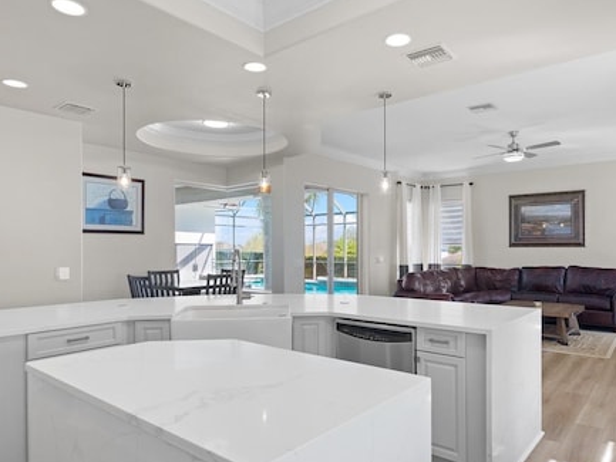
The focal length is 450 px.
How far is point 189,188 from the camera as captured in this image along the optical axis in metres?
6.74

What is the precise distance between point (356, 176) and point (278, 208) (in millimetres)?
1732

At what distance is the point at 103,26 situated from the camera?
2528 mm

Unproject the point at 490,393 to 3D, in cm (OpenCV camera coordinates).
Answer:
(89, 79, 211)

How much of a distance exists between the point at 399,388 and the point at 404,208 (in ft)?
23.4

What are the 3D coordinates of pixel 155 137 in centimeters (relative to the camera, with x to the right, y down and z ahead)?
(-177, -109, 540)

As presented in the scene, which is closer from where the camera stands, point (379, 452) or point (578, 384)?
point (379, 452)

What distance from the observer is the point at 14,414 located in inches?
88.8

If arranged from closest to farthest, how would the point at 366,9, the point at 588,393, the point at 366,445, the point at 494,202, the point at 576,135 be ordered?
the point at 366,445, the point at 366,9, the point at 588,393, the point at 576,135, the point at 494,202

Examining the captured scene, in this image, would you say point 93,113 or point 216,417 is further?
point 93,113

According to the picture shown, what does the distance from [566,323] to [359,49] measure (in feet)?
17.6

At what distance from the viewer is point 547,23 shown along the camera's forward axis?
2397 mm

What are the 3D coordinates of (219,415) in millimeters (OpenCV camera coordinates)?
(-196, 414, 993)

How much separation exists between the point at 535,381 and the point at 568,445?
1.47 feet

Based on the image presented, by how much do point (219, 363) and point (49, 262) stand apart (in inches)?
134

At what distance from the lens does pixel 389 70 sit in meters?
3.06

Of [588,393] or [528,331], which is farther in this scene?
[588,393]

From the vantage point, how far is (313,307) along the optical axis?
9.76ft

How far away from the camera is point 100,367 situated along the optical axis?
141cm

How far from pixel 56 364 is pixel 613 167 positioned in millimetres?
7864

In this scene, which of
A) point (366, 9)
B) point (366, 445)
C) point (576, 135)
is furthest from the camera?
point (576, 135)

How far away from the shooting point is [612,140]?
6.03 m

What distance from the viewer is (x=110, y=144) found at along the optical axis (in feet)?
17.2
